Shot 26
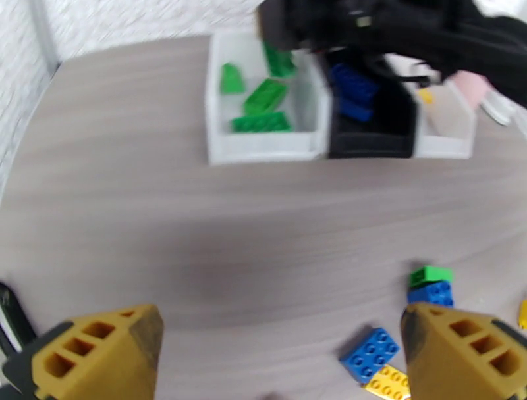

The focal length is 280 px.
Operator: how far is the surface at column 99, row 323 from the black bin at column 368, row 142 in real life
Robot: 296 millimetres
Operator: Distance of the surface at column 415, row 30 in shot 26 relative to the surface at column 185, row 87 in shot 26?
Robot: 310 millimetres
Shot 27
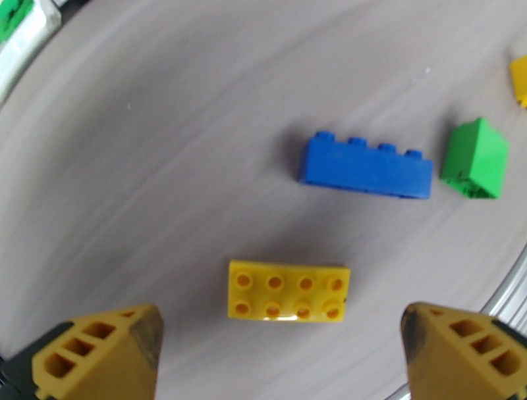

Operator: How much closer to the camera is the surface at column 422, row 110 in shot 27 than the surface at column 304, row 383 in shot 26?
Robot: 46 millimetres
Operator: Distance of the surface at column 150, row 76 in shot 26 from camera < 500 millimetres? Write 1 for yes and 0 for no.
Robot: 1
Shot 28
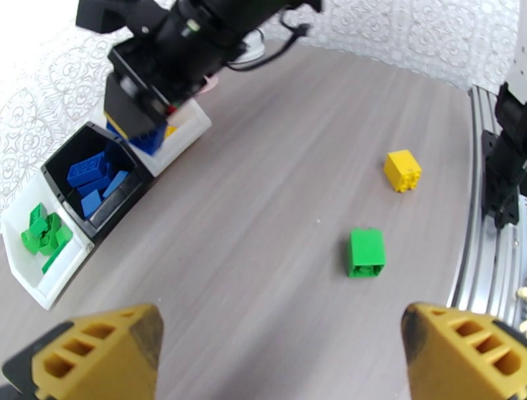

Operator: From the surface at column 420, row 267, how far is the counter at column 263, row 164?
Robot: 235 millimetres
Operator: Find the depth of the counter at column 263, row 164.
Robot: 367 millimetres
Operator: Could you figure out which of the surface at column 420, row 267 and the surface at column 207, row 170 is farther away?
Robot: the surface at column 207, row 170
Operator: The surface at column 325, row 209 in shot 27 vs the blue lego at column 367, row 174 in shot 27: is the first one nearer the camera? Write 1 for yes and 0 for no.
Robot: 0
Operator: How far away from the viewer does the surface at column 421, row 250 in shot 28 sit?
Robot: 268 millimetres
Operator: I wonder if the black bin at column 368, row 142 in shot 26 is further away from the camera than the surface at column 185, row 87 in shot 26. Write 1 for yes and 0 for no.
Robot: 0
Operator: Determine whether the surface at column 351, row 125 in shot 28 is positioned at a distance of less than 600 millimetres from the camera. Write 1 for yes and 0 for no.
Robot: 1
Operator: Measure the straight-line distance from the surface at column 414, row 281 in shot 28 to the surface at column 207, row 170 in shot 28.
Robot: 294 millimetres
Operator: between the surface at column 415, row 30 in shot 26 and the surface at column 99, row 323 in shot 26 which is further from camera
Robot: the surface at column 415, row 30 in shot 26
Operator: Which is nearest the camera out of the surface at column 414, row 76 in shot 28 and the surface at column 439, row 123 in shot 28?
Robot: the surface at column 439, row 123 in shot 28
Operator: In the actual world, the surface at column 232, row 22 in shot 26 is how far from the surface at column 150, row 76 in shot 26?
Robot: 209 millimetres
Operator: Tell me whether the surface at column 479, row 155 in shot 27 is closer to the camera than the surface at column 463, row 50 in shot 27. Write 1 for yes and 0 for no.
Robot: 1
